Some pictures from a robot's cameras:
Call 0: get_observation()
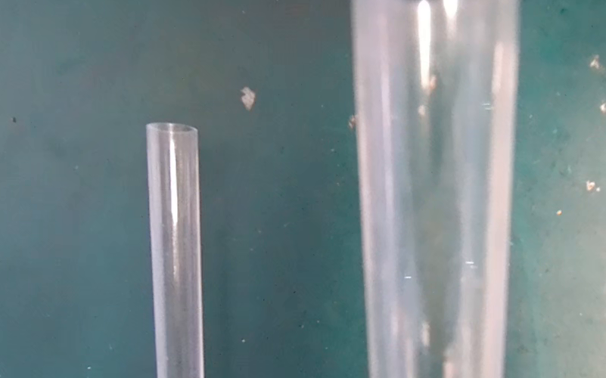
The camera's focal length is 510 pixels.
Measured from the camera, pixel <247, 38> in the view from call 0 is 18.5 cm away.
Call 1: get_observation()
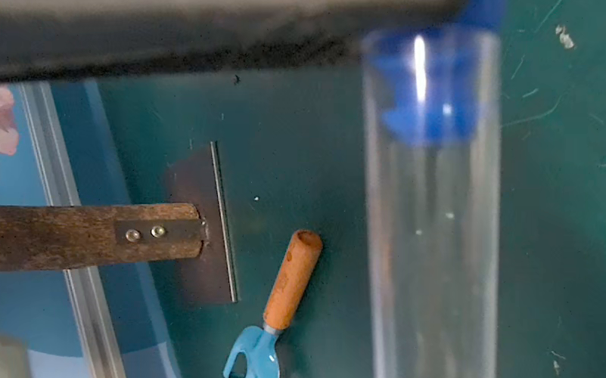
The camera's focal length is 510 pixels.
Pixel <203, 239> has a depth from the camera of 51.9 cm.
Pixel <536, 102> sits 21.9 cm from the camera.
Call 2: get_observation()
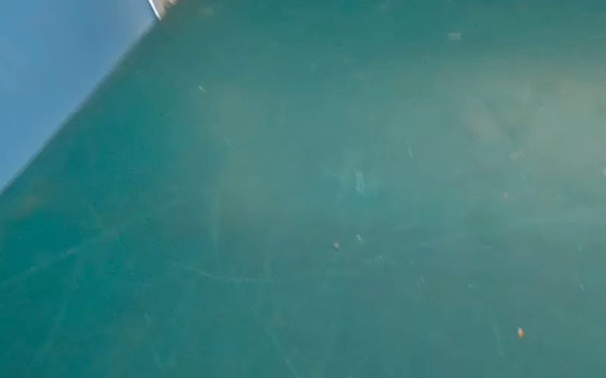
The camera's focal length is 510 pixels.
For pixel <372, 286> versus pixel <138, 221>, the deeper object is pixel <138, 221>.
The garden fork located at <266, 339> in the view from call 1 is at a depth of 40.7 cm.
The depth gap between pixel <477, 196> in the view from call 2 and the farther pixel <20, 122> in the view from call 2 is 14.9 cm.
